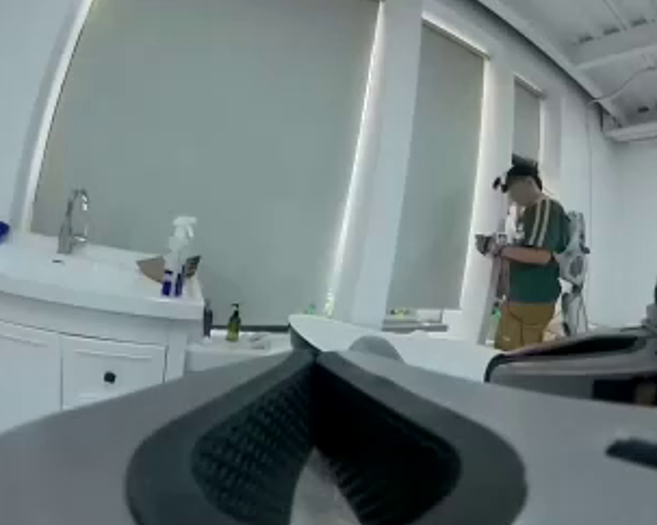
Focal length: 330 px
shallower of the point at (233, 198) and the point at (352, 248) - the point at (233, 198)
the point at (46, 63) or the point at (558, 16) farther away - the point at (558, 16)
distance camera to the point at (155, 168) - 1.33 metres
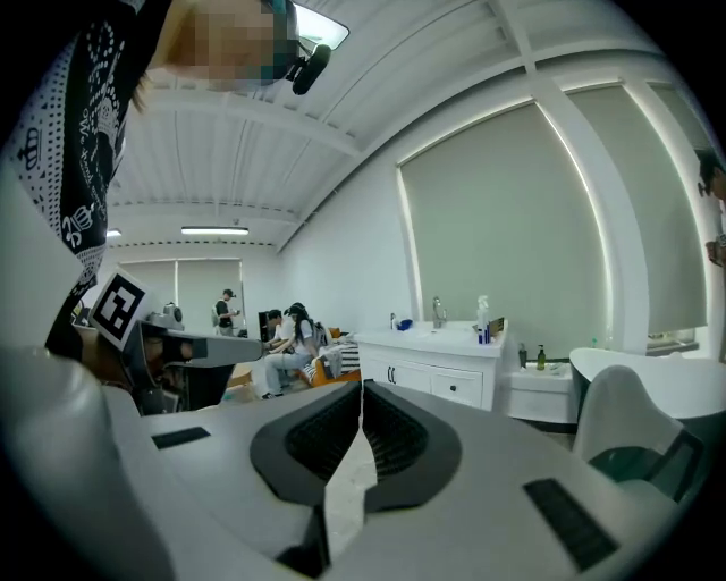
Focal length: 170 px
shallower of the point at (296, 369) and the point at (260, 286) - the point at (296, 369)
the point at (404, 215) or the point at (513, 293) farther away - the point at (404, 215)
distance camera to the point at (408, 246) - 1.61 metres
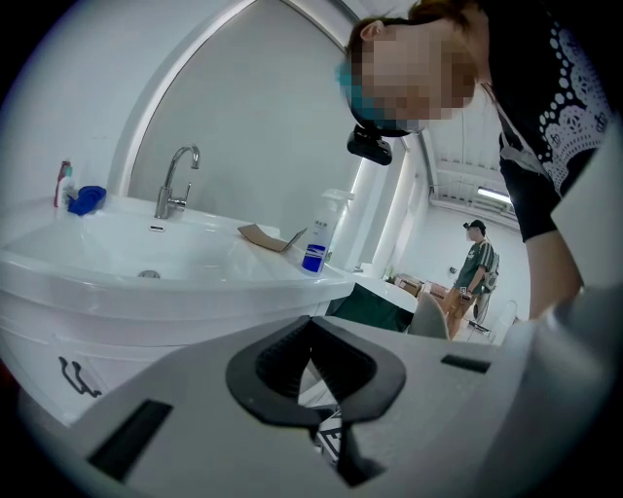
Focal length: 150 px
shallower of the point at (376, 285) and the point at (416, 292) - the point at (376, 285)
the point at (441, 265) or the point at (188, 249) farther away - the point at (441, 265)
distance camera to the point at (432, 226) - 3.00 metres
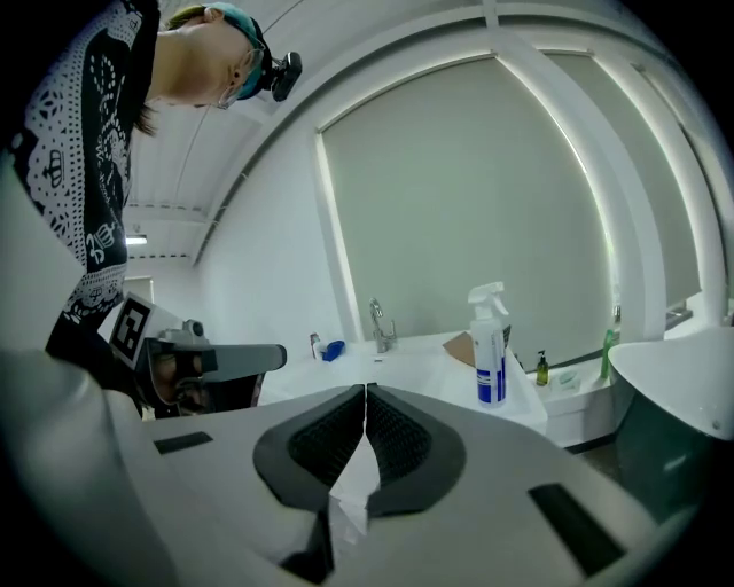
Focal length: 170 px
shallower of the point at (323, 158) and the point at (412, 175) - the point at (412, 175)
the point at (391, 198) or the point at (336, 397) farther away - the point at (391, 198)
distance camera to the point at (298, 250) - 1.10 metres
